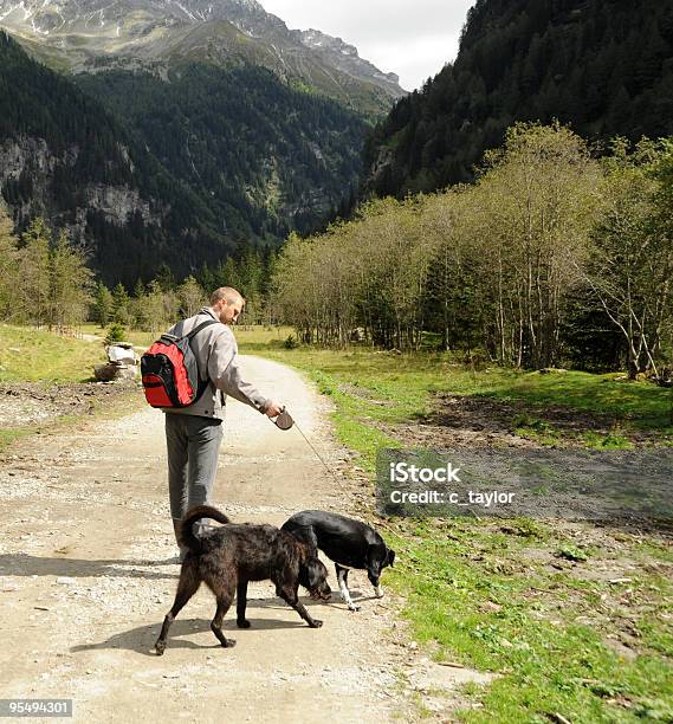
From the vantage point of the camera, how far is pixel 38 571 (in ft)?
21.8

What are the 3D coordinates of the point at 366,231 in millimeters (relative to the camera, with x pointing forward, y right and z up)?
(57562, 3082, 13624)

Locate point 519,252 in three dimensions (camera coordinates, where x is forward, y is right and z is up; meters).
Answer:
(36.22, 12.02, 7.18)

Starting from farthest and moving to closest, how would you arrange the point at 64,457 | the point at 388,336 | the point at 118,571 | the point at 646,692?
the point at 388,336 → the point at 64,457 → the point at 118,571 → the point at 646,692

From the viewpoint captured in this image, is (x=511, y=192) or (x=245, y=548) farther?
(x=511, y=192)

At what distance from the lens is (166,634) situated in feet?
16.4

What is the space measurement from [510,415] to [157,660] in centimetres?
1919

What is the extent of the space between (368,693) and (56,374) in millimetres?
31805

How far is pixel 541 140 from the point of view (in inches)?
1316

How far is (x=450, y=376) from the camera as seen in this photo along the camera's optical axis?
35.6 m

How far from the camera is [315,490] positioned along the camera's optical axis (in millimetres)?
11164

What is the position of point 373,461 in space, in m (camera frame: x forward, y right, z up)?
(13.85, 0.92, -2.51)

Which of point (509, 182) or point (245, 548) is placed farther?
point (509, 182)

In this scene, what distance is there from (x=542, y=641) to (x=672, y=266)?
88.6ft

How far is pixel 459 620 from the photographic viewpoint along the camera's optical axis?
5938 millimetres

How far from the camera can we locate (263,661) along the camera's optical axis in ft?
16.1

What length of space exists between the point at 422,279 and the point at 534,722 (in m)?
50.1

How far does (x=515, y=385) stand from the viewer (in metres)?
29.9

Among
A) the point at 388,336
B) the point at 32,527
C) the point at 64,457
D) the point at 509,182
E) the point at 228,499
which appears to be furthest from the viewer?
the point at 388,336

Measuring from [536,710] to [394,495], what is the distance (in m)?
7.09

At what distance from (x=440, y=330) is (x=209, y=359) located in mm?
53952

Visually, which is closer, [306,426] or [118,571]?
[118,571]

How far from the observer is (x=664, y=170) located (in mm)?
20500
